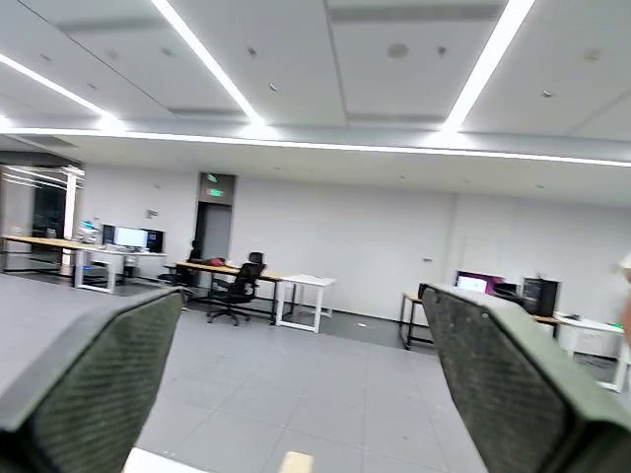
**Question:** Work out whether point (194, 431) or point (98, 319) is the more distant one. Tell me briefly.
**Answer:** Of point (194, 431) and point (98, 319), the more remote from the camera is point (194, 431).

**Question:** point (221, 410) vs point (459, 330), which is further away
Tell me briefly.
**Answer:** Of point (221, 410) and point (459, 330), the more remote from the camera is point (221, 410).

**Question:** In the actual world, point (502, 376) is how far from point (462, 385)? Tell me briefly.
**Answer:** Between point (502, 376) and point (462, 385), the distance is 1.6 centimetres.

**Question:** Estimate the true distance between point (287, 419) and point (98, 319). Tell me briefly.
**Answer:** The actual distance between point (287, 419) and point (98, 319) is close to 179.1 centimetres.

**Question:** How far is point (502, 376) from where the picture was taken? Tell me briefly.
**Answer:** From the lens, point (502, 376) is about 6.4 centimetres away.

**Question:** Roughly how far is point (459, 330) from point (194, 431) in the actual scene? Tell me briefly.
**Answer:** The actual distance between point (459, 330) and point (194, 431) is close to 172.0 centimetres.

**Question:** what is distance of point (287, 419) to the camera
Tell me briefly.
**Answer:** Point (287, 419) lies at roughly 162.8 centimetres from the camera.

